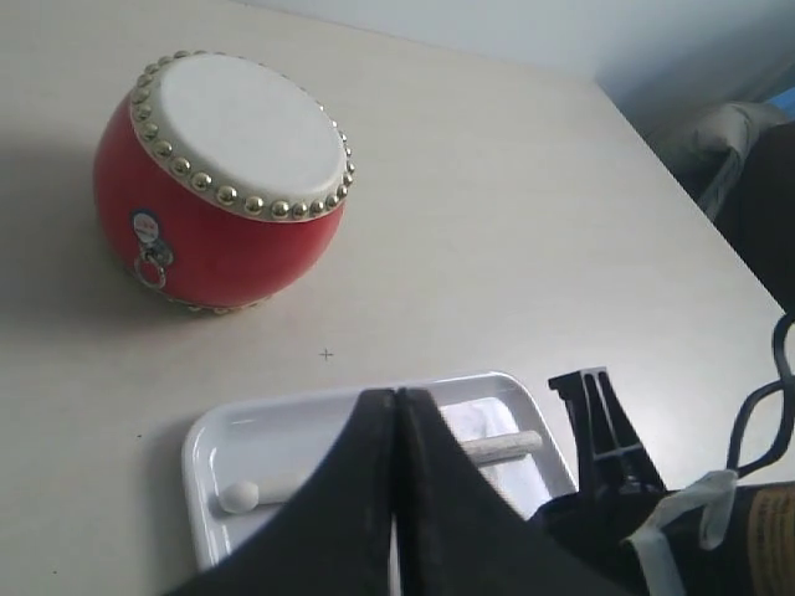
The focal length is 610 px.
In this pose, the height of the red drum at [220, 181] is 4 in.
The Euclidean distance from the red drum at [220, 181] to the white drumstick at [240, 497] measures 6 in.
